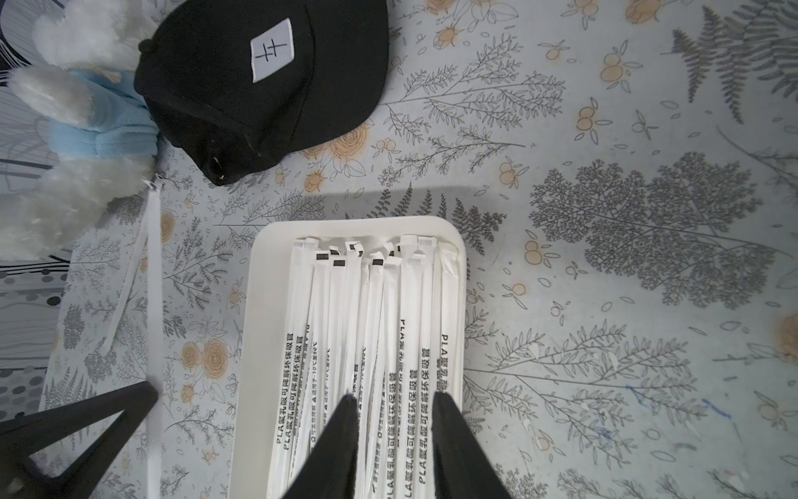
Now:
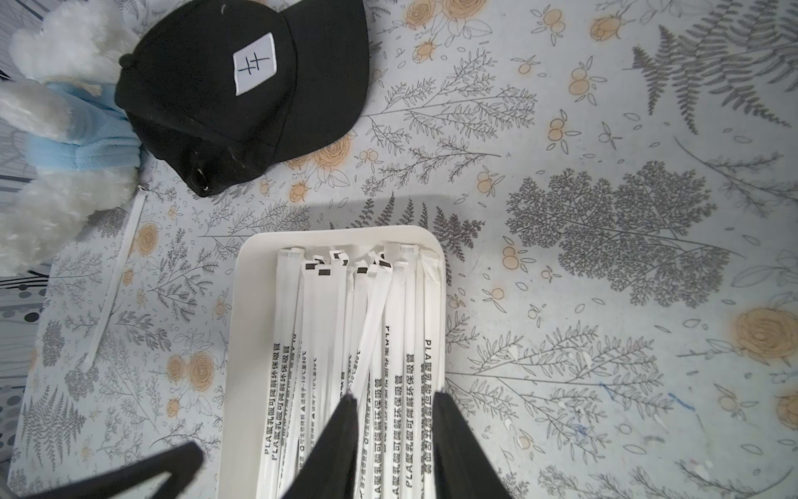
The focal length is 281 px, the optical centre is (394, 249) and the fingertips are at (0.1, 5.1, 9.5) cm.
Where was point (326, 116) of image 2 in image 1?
[343, 104]
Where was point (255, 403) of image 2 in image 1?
[267, 392]
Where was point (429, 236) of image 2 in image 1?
[448, 229]
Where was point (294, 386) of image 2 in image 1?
[306, 376]
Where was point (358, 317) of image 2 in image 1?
[372, 310]
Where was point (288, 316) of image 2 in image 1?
[302, 306]
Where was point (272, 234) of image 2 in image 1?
[286, 224]
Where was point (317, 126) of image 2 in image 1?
[334, 114]
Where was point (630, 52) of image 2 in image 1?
[670, 35]
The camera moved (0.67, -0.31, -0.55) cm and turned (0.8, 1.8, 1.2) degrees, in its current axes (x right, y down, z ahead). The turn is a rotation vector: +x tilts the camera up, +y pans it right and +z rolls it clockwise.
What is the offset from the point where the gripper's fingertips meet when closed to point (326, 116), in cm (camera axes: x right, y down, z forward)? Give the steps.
Same point in image 1: (343, 104)
Lens distortion: small
With the camera's turn undone = (343, 104) rotated by (-0.8, -1.8, -1.2) degrees = (331, 109)
Disparity in y = 109 − 116 = -7 px, too small to triangulate
Depth ≈ 27.3 cm
Right of the camera ≈ -6.7 cm
Down from the camera ≈ -12.1 cm
Offset = (right, down, depth) − fingertips = (-6.7, -12.1, 27.3) − (0.1, 5.1, 9.5) = (-6.8, -17.2, 17.8) cm
Between the fingers? no
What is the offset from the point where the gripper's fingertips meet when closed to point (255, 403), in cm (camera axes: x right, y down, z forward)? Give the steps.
Same point in image 1: (267, 392)
Lens distortion: small
With the camera's turn undone = (267, 392) rotated by (-0.8, -1.8, -1.2) degrees = (258, 402)
Disparity in x = 258 − 255 = 3 px, too small to triangulate
Depth ≈ 25.8 cm
Right of the camera ≈ -12.9 cm
Down from the camera ≈ 13.2 cm
Offset = (right, down, depth) − fingertips = (-12.9, 13.2, 25.8) − (0.1, 5.1, 9.5) = (-13.0, 8.1, 16.3) cm
Between the fingers? no
